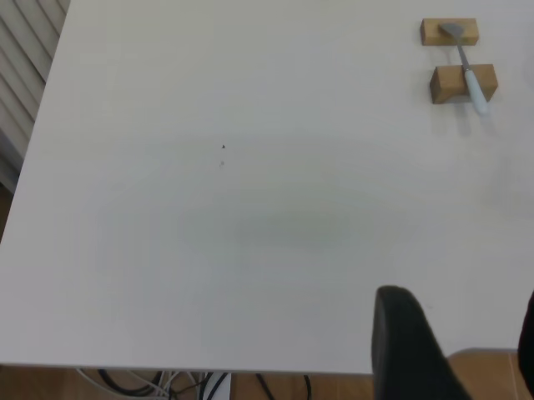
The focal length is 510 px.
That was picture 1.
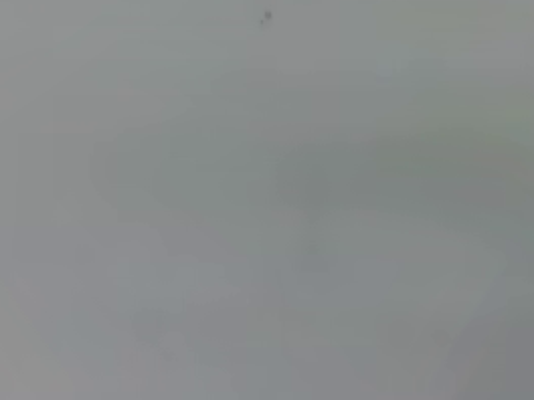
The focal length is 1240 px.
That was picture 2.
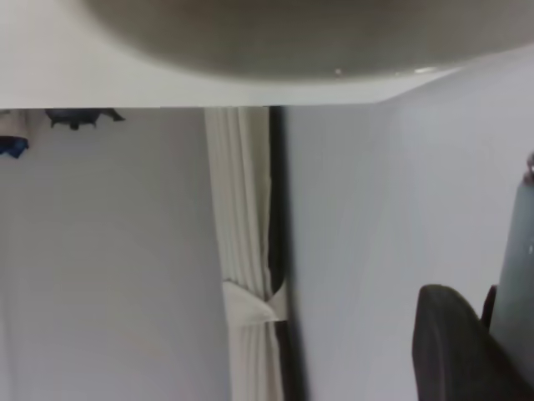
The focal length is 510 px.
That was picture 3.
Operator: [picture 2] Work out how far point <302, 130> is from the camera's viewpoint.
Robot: Point <302, 130> lies at roughly 52.4cm from the camera.
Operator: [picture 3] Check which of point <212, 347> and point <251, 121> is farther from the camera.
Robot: Comparing point <251, 121> and point <212, 347>, the more distant object is point <212, 347>.
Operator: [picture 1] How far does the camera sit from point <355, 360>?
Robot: In camera coordinates, point <355, 360> has a depth of 45.2cm.
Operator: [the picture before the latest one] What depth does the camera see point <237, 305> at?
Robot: By my estimate, point <237, 305> is 49.8cm from the camera.
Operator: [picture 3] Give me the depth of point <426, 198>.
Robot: The distance between the lens and point <426, 198> is 63.4cm.
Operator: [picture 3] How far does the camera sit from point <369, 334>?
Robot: The range from the camera to point <369, 334> is 82.8cm.
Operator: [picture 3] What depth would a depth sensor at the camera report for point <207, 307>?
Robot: The camera depth at point <207, 307> is 144.3cm.
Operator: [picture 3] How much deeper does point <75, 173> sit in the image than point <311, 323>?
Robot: Measured from the camera, point <75, 173> sits behind point <311, 323> by 31.0cm.
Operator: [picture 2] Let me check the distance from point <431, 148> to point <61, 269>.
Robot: The estimated distance from point <61, 269> to point <431, 148> is 15.8cm.
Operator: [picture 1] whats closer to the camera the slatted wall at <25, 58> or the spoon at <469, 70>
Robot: Of the slatted wall at <25, 58> and the spoon at <469, 70>, nearest the camera position is the spoon.
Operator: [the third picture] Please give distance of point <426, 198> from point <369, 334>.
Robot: The 3D distance between point <426, 198> and point <369, 334> comes to 29.2cm.
